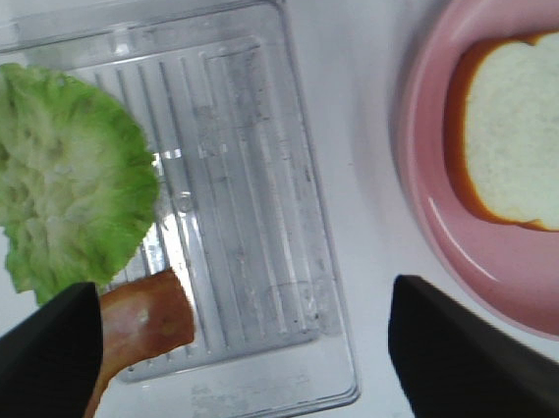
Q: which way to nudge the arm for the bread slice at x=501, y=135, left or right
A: I'd say right.
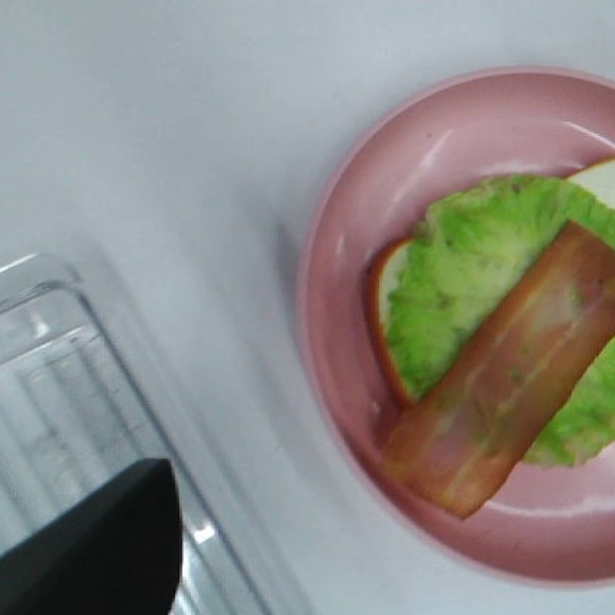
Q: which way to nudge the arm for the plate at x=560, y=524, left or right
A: I'd say right.
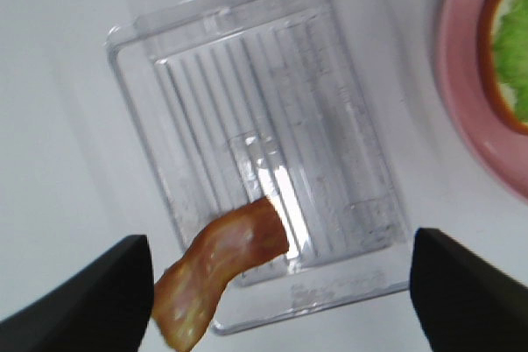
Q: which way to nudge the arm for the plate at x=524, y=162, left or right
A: I'd say right.
